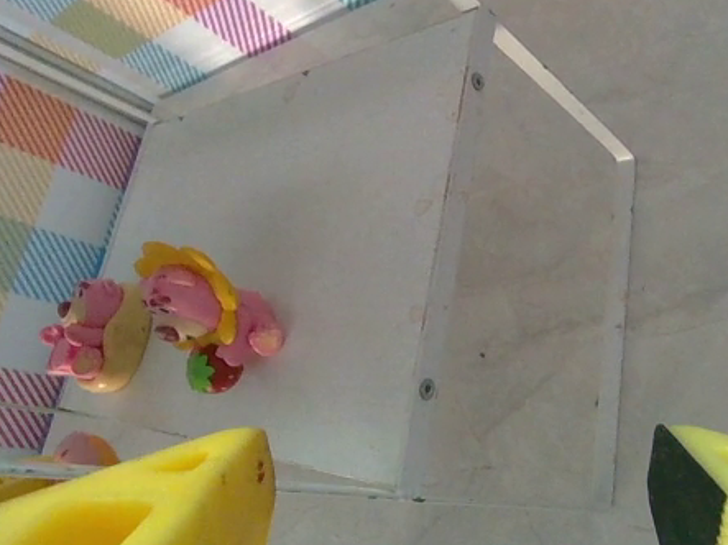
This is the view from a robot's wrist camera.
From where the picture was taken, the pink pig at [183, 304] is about 257 mm away.
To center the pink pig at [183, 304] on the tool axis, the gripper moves 109 mm left and 72 mm down.
